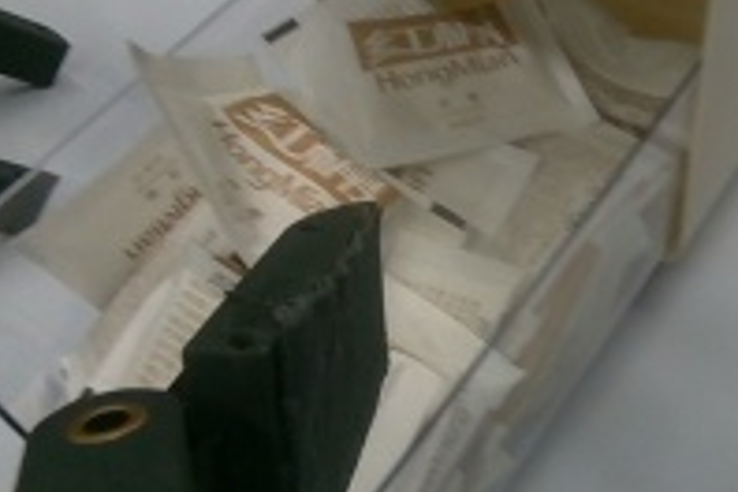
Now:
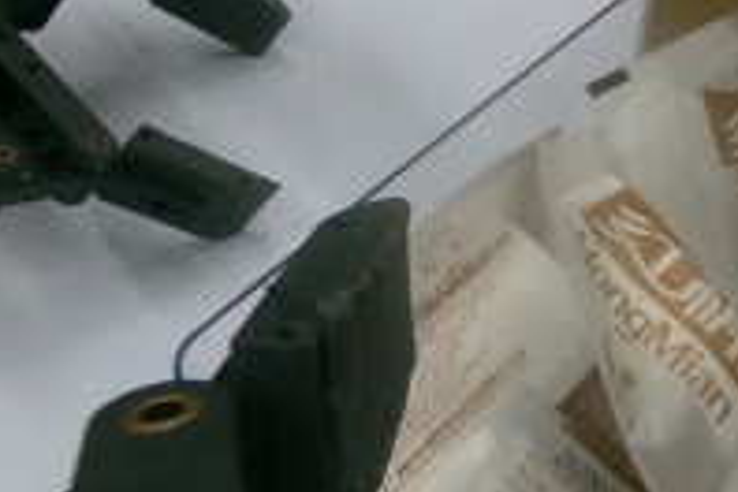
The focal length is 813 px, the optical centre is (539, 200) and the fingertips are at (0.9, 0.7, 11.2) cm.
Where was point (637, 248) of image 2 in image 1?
[272, 130]
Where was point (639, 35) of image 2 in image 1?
out of view
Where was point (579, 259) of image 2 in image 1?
[216, 139]
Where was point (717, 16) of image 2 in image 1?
out of view
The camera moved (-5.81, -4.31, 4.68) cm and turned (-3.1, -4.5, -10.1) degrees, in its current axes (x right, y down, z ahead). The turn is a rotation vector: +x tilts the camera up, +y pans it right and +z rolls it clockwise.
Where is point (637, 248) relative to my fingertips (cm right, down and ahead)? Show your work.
Match in image 1: (272, 130)
Lens distortion: small
With the camera's turn undone = (272, 130) rotated by (3.1, 4.5, 10.1) degrees = (359, 48)
Parallax in x = 359 - 637 = -278 px
Pixels from centre = 359 - 539 = -180 px
Depth = (focal length * move right - pixels from centre * move ahead) / parallax = (813 * (-5.81) - (-180) * 4.68) / (-278) = (-4723.53 - (-842.4)) / (-278) = -3881.13 / (-278) = 14.0 cm
Right of the camera = (x - centre x) * depth / focal length = (637 - 539) * 14.0 / 813 = 1.7 cm
Down from the camera = (y - centre y) * depth / focal length = (248 - 200) * 14.0 / 813 = 0.8 cm
Offset = (right, down, depth) - fingertips = (1.7, 0.8, 14.0) - (0.9, 0.7, 11.2) = (0.8, 0.1, 2.8) cm
Would closing now pinch that exact spot? no
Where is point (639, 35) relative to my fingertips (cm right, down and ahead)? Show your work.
Match in image 1: out of view, so can't triangulate
Depth by eye ≈ 19.0 cm
Right of the camera = (x - centre x) * depth / focal length = (639 - 539) * 19.0 / 813 = 2.3 cm
Down from the camera = (y - centre y) * depth / focal length = (35 - 200) * 19.0 / 813 = -3.9 cm
Offset = (right, down, depth) - fingertips = (2.3, -3.9, 19.0) - (0.9, 0.7, 11.2) = (1.4, -4.6, 7.8) cm
Would closing now pinch that exact spot? no
